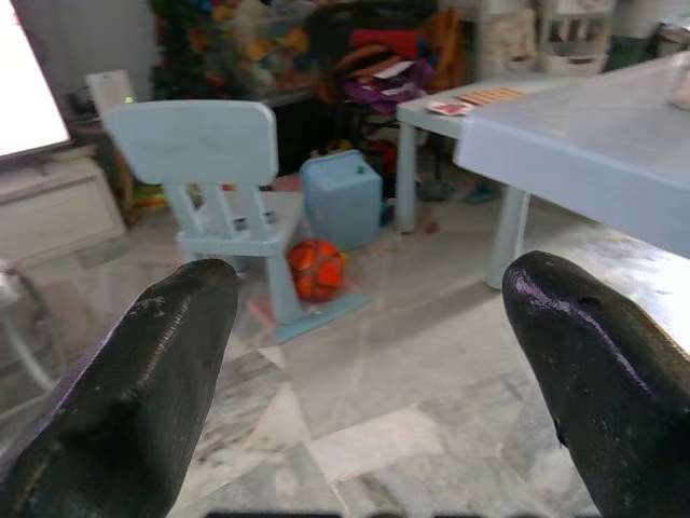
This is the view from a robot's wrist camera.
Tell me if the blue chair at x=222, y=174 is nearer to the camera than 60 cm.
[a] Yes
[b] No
[b]
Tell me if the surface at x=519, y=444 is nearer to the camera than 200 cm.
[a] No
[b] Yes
[b]
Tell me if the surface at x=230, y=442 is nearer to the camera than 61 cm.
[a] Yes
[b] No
[b]
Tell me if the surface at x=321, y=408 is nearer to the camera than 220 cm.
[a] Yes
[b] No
[a]
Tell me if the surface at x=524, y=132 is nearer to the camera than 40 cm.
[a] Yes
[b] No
[a]
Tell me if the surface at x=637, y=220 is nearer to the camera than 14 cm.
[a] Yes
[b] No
[b]
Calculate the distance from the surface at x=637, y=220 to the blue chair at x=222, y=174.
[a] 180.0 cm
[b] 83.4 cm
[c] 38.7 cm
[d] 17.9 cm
[b]
